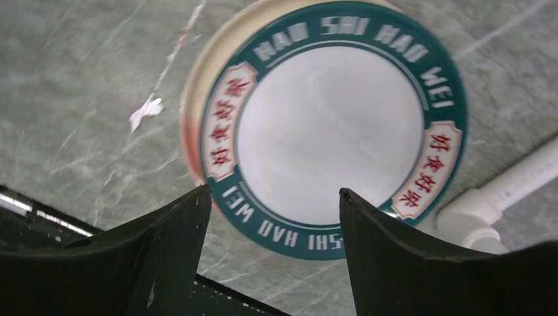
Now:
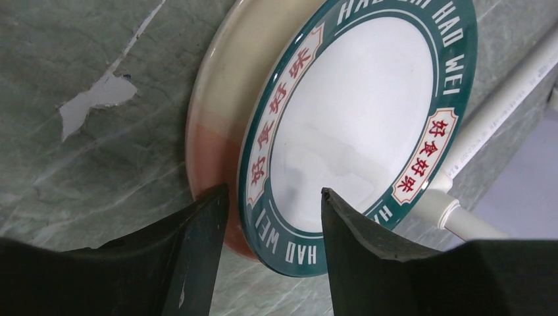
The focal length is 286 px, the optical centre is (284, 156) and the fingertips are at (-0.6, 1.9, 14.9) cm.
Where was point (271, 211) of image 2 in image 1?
[244, 191]
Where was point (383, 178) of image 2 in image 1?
[378, 190]
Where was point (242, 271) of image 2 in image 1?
[249, 242]
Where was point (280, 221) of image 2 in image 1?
[256, 201]
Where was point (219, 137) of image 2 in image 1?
[196, 133]
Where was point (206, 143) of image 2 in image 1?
[193, 137]
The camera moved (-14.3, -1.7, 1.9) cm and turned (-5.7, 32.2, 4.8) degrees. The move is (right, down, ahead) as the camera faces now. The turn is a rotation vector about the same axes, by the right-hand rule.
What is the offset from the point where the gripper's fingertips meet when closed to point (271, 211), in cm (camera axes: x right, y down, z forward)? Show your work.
In image 1: (244, 191)
Lens distortion: small
With the camera's turn undone = (244, 191) rotated by (5.7, -32.2, -4.8) degrees = (47, 180)
Parallax in x = 47 - 271 = -224 px
Pixels from centre = 47 - 284 = -237 px
Depth = (focal length * move right - pixels from centre * move ahead) / parallax = (286 * (-14.3) - (-237) * 1.9) / (-224) = (-4089.8 - (-450.3)) / (-224) = -3639.5 / (-224) = 16.2 cm
Right of the camera = (x - centre x) * depth / focal length = (271 - 284) * 16.2 / 286 = -0.7 cm
Down from the camera = (y - centre y) * depth / focal length = (211 - 156) * 16.2 / 286 = 3.1 cm
Offset = (right, down, depth) - fingertips = (-0.7, 3.1, 16.2) - (-0.6, 1.9, 14.9) = (-0.1, 1.2, 1.3) cm
Would the fingertips close on that exact spot? maybe
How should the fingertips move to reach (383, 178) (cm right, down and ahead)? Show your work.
In image 1: (378, 190)
Lens distortion: small
With the camera's turn undone = (378, 190) rotated by (5.7, -32.2, -4.8) degrees = (214, 159)
Parallax in x = 214 - 383 = -169 px
Pixels from centre = 214 - 284 = -70 px
Depth = (focal length * move right - pixels from centre * move ahead) / parallax = (286 * (-14.3) - (-70) * 1.9) / (-169) = (-4089.8 - (-133)) / (-169) = -3956.8 / (-169) = 23.4 cm
Right of the camera = (x - centre x) * depth / focal length = (383 - 284) * 23.4 / 286 = 8.1 cm
Down from the camera = (y - centre y) * depth / focal length = (178 - 156) * 23.4 / 286 = 1.8 cm
Offset = (right, down, depth) - fingertips = (8.1, 1.8, 23.4) - (-0.6, 1.9, 14.9) = (8.7, -0.1, 8.5) cm
Would the fingertips close on that exact spot? no
